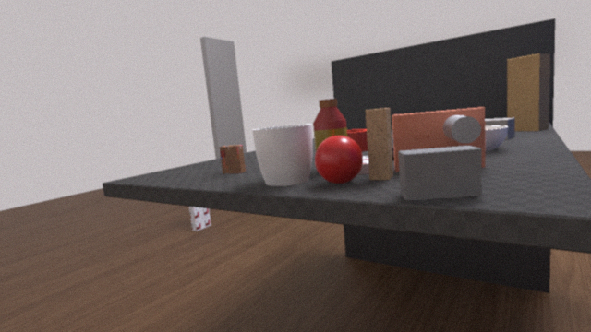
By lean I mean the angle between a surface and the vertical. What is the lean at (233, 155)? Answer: About 0°.
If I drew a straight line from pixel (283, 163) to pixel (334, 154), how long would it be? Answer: About 8.0 cm.
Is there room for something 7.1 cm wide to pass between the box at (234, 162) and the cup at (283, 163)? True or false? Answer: True.
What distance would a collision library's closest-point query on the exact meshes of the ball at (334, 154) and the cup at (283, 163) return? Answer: About 1.6 cm.
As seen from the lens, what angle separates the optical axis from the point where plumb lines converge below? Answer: About 81°.
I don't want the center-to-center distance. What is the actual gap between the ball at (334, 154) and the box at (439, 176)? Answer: About 7.4 cm.
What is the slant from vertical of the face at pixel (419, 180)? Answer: About 0°.
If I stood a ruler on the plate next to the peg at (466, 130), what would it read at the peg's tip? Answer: About 5.9 cm.
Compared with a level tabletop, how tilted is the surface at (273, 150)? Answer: About 85°.
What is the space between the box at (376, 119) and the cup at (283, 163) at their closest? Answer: About 8.3 cm.
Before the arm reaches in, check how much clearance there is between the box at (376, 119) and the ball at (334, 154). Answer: About 0.8 cm.
